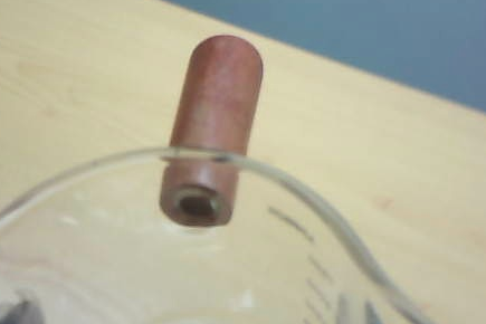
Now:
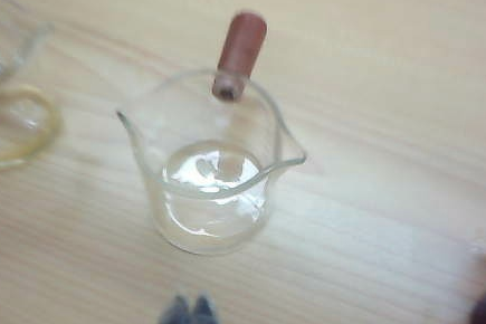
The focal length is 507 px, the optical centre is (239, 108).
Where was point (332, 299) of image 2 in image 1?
out of view
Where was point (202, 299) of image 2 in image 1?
out of view
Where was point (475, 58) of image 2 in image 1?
[390, 305]
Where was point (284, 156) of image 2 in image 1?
out of view
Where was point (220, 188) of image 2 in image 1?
out of view
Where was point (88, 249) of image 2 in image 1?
out of view
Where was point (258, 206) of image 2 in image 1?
out of view
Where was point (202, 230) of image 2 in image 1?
out of view
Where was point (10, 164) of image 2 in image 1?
out of view
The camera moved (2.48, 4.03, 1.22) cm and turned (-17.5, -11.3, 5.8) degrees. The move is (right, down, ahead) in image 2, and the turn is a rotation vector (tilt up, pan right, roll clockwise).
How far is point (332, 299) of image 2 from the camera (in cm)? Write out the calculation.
In image 1: out of view, so can't triangulate
Depth by eye ≈ 21.8 cm
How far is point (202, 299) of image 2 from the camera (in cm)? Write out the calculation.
In image 1: out of view, so can't triangulate
Depth by eye ≈ 21.7 cm
